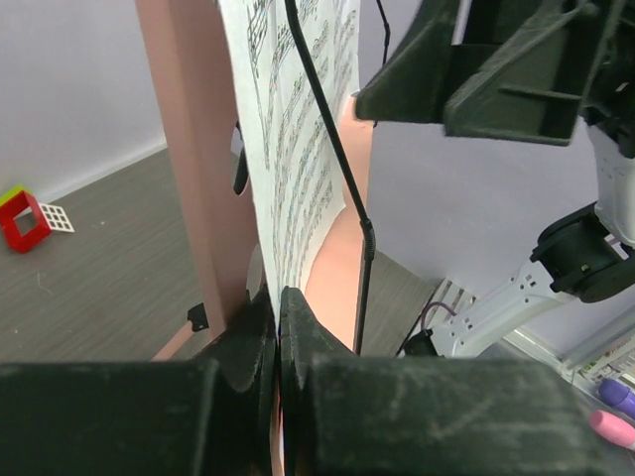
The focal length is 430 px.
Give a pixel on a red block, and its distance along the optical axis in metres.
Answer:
(23, 219), 0.732 metres

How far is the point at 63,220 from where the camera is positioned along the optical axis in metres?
0.783

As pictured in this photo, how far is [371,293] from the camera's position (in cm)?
90.1

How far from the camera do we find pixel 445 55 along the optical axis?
26.8 cm

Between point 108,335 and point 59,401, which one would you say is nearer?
point 59,401

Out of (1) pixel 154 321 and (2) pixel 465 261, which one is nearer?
(1) pixel 154 321

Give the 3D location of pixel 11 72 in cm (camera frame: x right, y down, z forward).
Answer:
(-48.2, -26.1, 63.6)

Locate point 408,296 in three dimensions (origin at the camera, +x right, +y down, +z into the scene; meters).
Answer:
(0.191, 0.123, 0.927)

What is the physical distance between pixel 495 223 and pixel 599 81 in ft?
1.956

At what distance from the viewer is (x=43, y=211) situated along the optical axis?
2.505 ft

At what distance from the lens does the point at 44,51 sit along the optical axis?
0.663 metres

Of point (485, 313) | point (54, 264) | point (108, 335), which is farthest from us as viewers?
point (54, 264)

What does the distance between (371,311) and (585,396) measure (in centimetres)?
45.8

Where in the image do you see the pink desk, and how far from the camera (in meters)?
(193, 119), 0.079 meters

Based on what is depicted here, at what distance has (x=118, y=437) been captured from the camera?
29 millimetres

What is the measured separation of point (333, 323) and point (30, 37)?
2.292ft

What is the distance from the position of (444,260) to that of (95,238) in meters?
0.725

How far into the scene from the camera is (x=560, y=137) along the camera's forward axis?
0.752 ft

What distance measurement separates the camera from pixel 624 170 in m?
0.398

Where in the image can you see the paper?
(303, 130)
